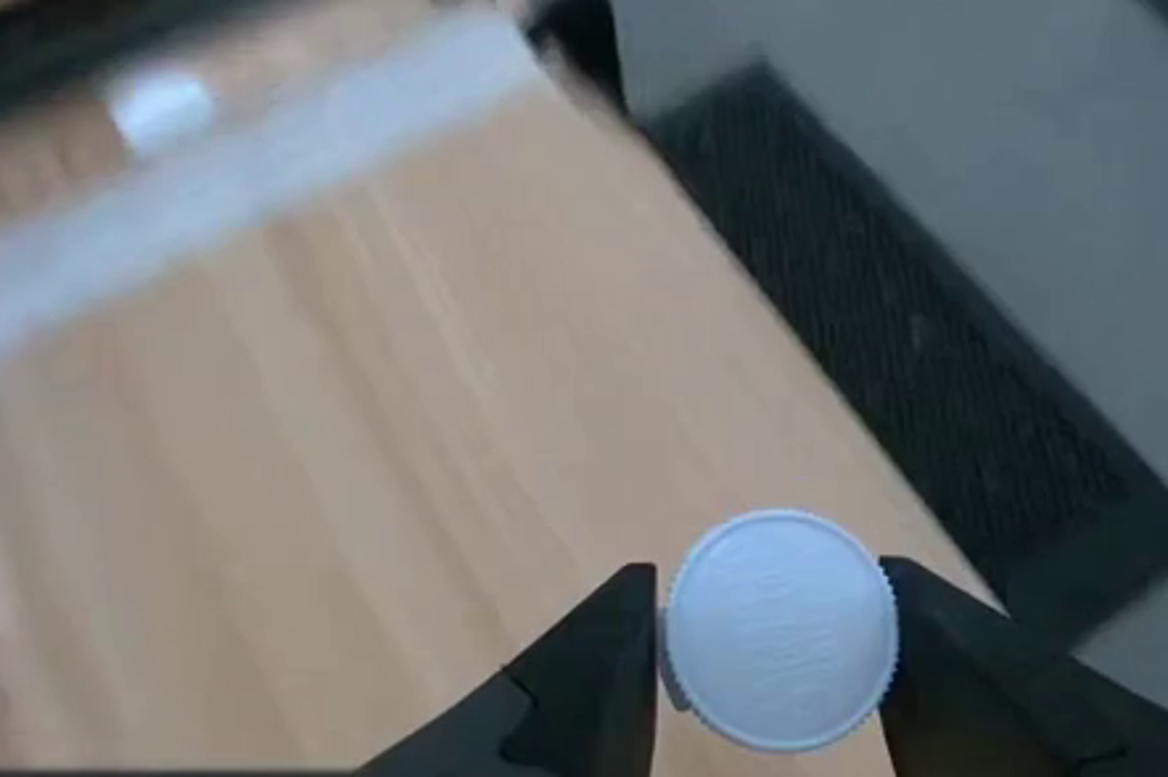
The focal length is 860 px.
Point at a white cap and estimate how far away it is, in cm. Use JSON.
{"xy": [783, 609], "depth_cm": 8.8}
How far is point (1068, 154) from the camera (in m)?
1.28
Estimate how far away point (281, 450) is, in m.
0.23
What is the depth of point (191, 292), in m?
0.24
